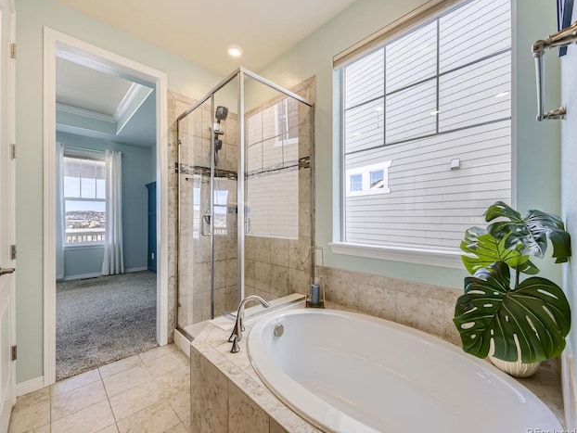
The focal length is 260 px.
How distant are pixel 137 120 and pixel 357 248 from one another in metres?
4.03

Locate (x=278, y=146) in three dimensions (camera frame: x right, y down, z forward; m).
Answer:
(-0.09, -0.63, 2.31)

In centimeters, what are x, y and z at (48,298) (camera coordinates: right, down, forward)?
(-168, 57, 180)

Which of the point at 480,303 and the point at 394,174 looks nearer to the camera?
the point at 480,303

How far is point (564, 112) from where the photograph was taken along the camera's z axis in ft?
2.65

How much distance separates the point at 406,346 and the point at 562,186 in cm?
104

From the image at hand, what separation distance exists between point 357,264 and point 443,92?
123 centimetres

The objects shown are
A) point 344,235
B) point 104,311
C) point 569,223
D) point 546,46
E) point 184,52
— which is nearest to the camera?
point 546,46

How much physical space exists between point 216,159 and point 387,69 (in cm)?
153

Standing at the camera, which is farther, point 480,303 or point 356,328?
point 356,328

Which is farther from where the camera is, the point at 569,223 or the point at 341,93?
the point at 341,93

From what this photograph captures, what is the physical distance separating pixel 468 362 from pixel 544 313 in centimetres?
64

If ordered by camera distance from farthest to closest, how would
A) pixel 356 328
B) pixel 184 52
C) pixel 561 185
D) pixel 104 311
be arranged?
pixel 104 311
pixel 184 52
pixel 356 328
pixel 561 185

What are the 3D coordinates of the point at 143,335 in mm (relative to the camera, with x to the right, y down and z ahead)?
(-1431, 1172, 2520)

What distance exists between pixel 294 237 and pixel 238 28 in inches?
71.8

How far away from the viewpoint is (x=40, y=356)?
1768 millimetres

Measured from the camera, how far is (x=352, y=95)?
204 centimetres

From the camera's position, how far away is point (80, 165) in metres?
4.80

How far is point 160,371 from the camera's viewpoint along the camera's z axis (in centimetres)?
197

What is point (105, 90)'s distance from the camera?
3.66 metres

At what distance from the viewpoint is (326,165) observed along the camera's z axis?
207 cm

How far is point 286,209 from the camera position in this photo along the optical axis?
7.52 feet

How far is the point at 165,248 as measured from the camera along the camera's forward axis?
92.7 inches
